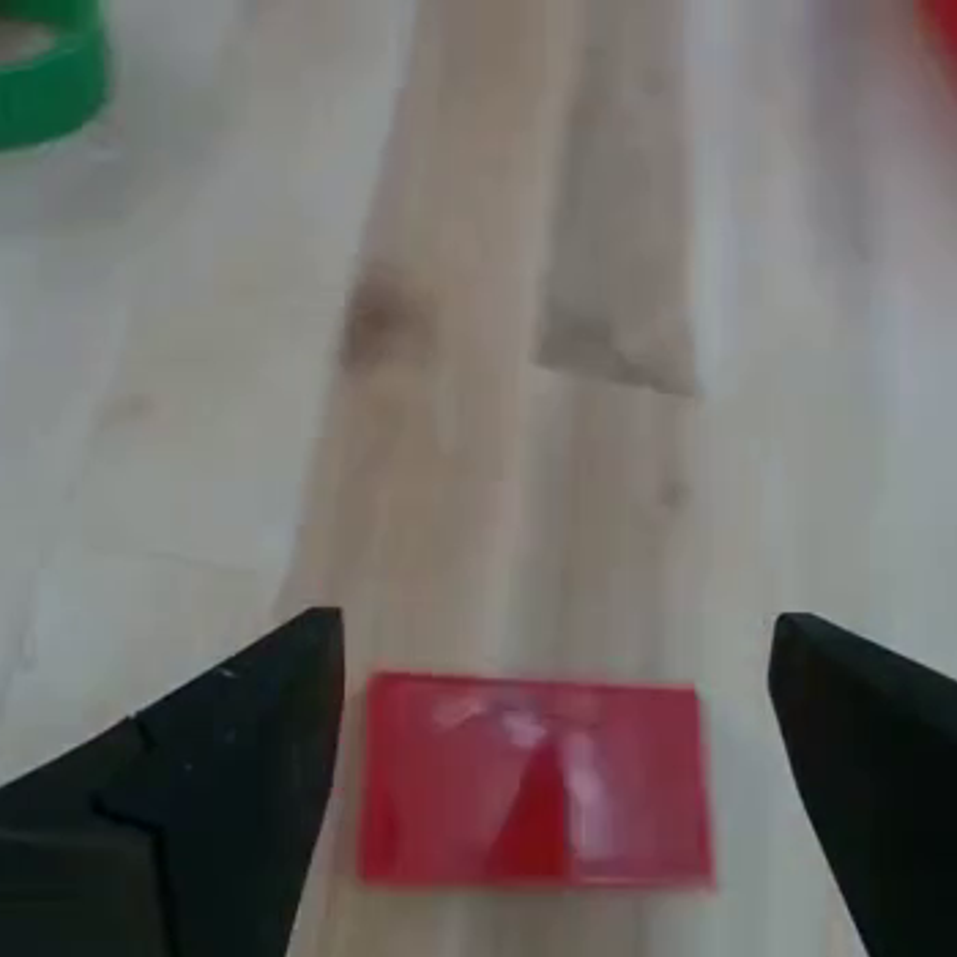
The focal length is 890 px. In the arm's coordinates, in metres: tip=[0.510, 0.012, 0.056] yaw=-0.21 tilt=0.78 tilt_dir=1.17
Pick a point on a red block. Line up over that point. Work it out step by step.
Red block: pixel (534, 780)
Where the gripper would land: (483, 717)
Gap right in the image ≈ 0.008 m
Gap up in the image ≈ -0.010 m
Image right, in the arm's axes = (cos(yaw), sin(yaw)) = (cos(-0.21), sin(-0.21)) = (0.978, -0.208)
Image up, in the arm's axes = (-sin(yaw), cos(yaw)) = (0.208, 0.978)
Move = gap right * image right + gap up * image up = 0.008 * (0.978, -0.208) + (-0.010) * (0.208, 0.978) = (0.006, -0.011) m
Goal = tip + move = (0.510, 0.012) + (0.006, -0.011) = (0.516, 0.001) m
Distance to move = sqrt(0.006^2 + (-0.011)^2) = 0.013 m
Lined up before moving (within 0.02 m)? 0.013 < 0.02, so yes
